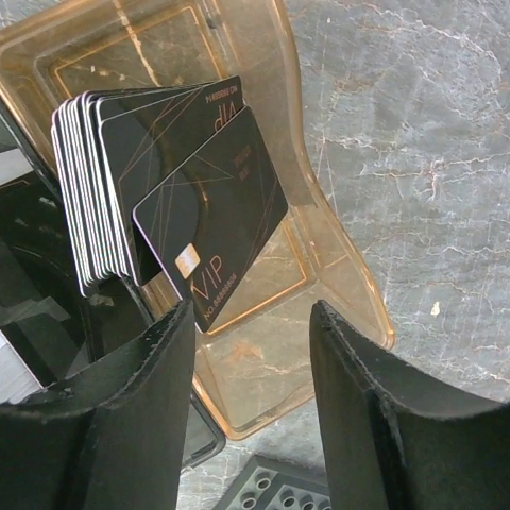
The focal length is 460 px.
The dark card at column 207, row 218 is positioned to the gripper's left.
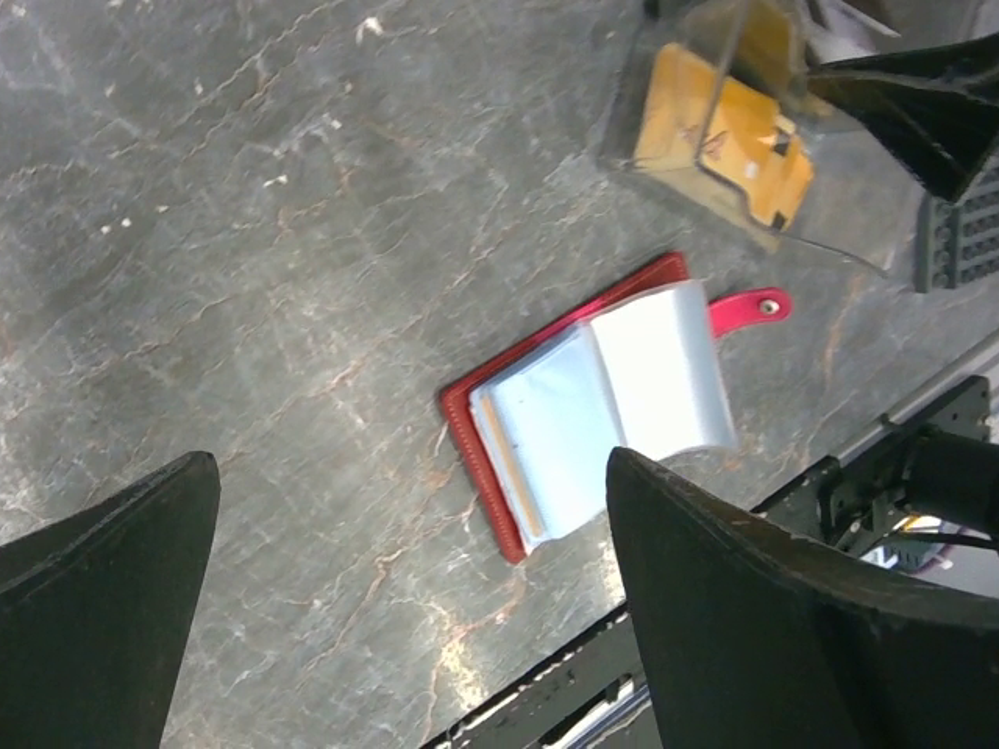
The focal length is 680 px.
The red card holder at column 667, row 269 is positioned to the gripper's right.
